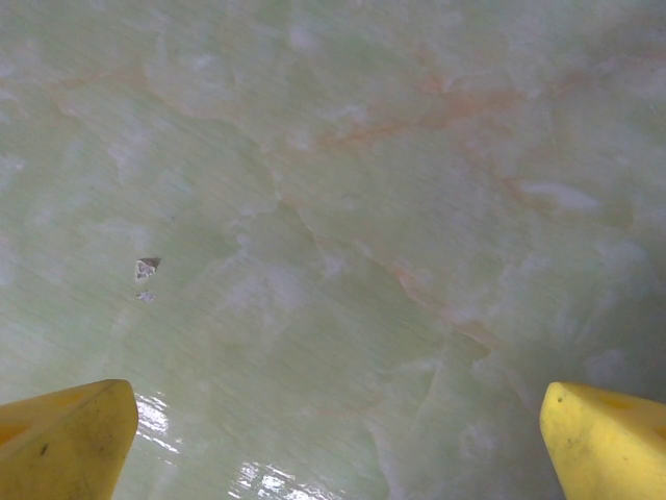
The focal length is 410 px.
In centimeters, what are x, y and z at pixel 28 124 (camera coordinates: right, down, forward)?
(-10.3, -4.2, 13.7)

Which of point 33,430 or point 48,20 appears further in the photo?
point 48,20

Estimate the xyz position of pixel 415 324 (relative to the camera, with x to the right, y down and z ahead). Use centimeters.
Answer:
(2.8, 2.6, 14.1)

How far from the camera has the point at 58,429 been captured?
6.9cm

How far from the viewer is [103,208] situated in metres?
0.137

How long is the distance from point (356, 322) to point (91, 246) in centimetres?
9.3

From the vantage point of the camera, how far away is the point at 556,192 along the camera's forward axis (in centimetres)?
14.7

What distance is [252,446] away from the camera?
13.5 centimetres

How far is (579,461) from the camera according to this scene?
0.082 metres

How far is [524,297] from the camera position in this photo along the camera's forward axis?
0.144m

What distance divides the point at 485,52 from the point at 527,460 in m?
0.146

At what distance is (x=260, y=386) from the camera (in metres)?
0.136

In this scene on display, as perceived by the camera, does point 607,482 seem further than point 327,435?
No

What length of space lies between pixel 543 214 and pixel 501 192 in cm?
1.7

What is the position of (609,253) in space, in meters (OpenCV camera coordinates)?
(0.100, 0.001, 0.147)

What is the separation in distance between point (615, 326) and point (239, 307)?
133 millimetres

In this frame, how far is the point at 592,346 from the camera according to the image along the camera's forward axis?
5.67 inches

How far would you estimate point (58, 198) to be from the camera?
0.136 m

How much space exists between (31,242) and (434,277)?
13.6 centimetres

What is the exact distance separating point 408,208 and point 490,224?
30mm

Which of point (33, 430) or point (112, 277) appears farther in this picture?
point (112, 277)
